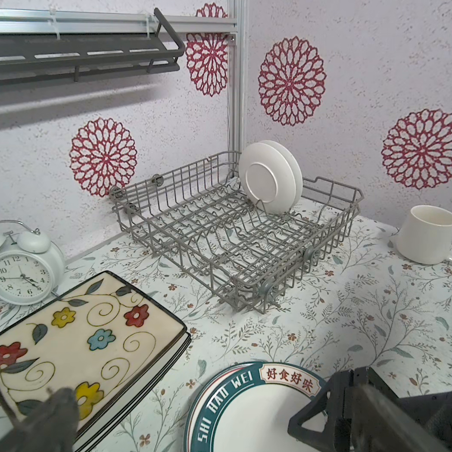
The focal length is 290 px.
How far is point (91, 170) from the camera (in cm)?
66.6
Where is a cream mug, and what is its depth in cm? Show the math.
Pixel: (423, 241)
Edges: (434, 206), (434, 263)
Apparent span = 263 − 206 = 57 px
Real span ≈ 11.3 cm
Distance from the camera = focal length × real span ÷ apparent span = 290 × 11.3 ÷ 57 = 57.5 cm
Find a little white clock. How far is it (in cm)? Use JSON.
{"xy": [26, 263], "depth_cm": 49.5}
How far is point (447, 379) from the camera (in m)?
0.401
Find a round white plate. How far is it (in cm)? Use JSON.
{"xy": [276, 146], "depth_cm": 69.3}
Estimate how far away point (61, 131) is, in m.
0.593
